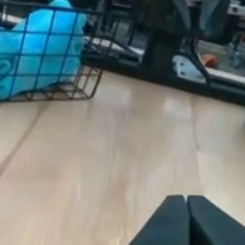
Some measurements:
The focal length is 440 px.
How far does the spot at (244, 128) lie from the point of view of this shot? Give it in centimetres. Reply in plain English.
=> From the lens, the spot at (244, 128) is about 61.1 cm away.
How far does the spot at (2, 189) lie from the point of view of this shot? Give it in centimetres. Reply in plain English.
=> From the lens, the spot at (2, 189) is about 36.2 cm away.
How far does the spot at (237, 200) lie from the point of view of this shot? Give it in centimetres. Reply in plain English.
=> From the lens, the spot at (237, 200) is about 42.9 cm away.
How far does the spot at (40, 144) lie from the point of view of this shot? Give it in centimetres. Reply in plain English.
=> From the lens, the spot at (40, 144) is about 44.3 cm away.
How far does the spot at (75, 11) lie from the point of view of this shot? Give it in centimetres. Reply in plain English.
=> From the lens, the spot at (75, 11) is about 51.6 cm away.
